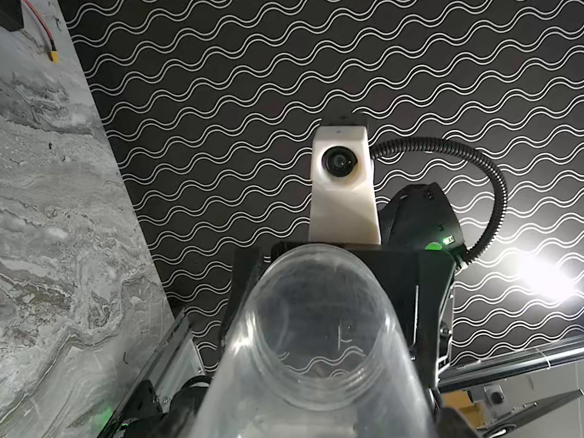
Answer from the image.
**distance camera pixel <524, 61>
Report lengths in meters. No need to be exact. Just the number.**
0.62

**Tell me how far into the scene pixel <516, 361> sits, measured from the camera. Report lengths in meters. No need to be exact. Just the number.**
0.73

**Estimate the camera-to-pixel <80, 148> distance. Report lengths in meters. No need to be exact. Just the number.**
0.59

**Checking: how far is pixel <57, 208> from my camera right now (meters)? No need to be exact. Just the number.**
0.51

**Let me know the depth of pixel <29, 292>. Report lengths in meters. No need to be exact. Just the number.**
0.43

